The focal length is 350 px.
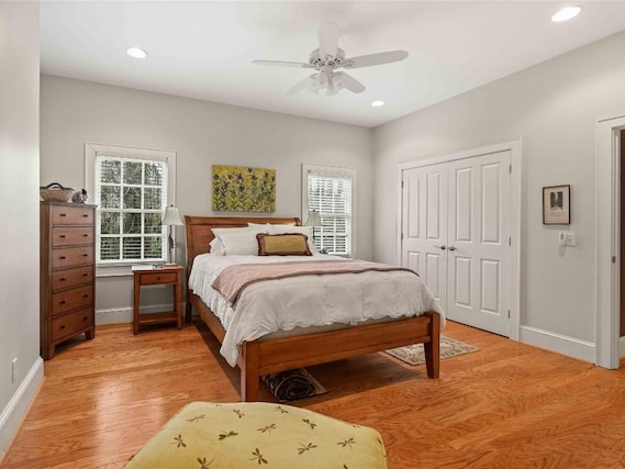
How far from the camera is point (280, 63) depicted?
2.69m

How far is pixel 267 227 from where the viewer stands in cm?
435

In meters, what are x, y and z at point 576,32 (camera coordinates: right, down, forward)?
(2.19, -1.68, 2.94)

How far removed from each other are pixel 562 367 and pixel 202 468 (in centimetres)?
317

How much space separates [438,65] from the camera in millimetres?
3546

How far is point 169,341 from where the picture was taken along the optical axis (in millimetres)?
3560

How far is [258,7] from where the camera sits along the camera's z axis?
258 centimetres

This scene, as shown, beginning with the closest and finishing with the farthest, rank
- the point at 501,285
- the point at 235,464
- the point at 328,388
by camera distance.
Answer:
the point at 235,464
the point at 328,388
the point at 501,285

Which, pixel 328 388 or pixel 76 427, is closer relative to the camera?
pixel 76 427

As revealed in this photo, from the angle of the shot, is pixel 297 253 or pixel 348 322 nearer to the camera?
pixel 348 322

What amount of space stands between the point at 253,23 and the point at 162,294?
3.15 m

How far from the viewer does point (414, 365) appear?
9.75ft

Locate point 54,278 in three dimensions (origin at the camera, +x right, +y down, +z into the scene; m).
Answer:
(-2.27, 0.39, 3.06)

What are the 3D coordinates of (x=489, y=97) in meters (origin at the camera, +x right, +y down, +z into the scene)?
(1.99, -1.54, 3.96)

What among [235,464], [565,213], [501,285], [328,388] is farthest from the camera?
[501,285]

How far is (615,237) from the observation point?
2978 mm

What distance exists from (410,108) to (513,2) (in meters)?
2.26

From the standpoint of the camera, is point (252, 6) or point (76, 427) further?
point (252, 6)

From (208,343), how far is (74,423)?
1505 millimetres

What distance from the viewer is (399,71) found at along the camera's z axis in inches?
145

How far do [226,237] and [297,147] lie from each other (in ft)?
6.06

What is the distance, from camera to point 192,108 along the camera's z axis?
4452mm

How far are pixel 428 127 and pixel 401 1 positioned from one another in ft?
7.84
